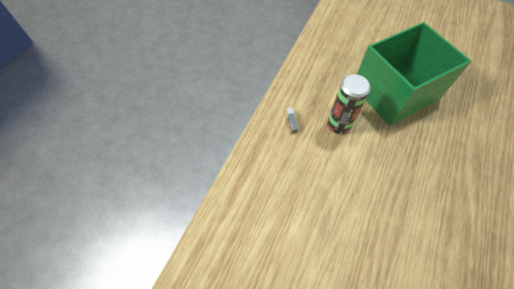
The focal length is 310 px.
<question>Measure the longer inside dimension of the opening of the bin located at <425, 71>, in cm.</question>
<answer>14 centimeters</answer>
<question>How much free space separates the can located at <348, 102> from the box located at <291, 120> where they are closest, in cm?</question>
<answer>7 centimeters</answer>
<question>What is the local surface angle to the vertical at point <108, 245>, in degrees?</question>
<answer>90 deg</answer>
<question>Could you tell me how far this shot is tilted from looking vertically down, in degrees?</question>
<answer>30 deg</answer>
